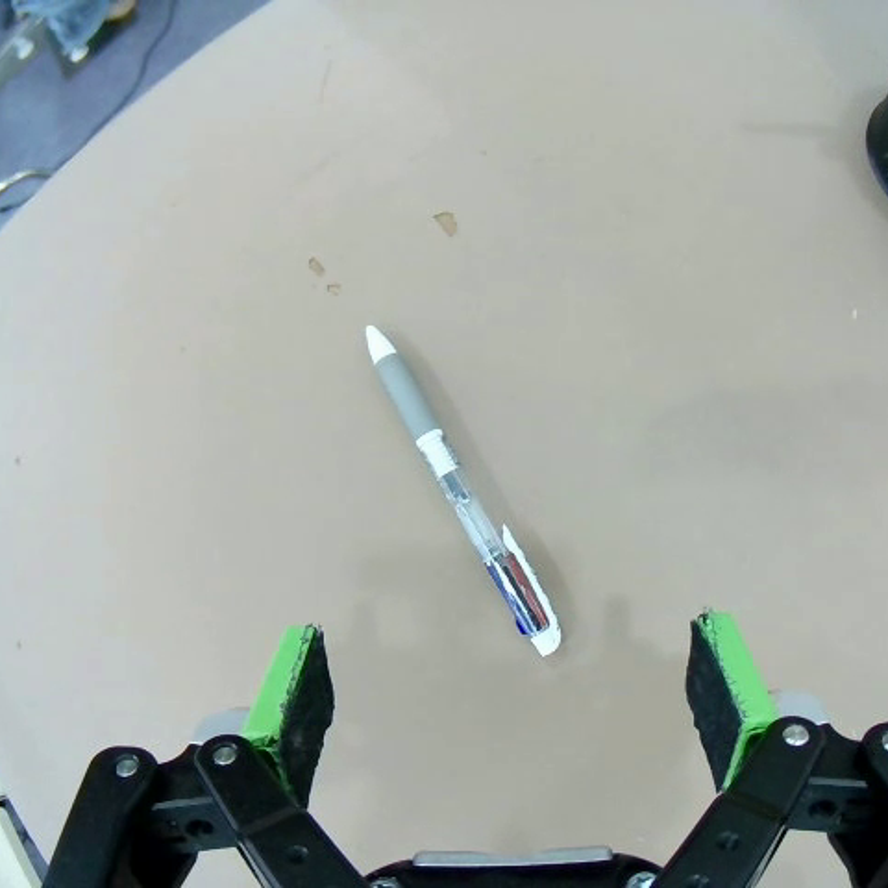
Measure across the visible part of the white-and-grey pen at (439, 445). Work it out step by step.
Real span ≈ 13.9 cm
Edges: (373, 326), (554, 650)
Apparent span = √((554 − 373)² + (650 − 326)²) = 371 px
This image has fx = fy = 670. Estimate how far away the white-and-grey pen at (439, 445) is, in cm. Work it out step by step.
Depth = focal length × real span ÷ apparent span = 670 × 13.9 ÷ 371 = 25.1 cm
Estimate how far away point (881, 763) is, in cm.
8.4
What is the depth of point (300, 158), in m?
0.276
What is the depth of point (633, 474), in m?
0.241
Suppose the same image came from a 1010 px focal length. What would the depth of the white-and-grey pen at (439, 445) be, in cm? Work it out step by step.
Depth = focal length × real span ÷ apparent span = 1010 × 13.9 ÷ 371 = 37.8 cm
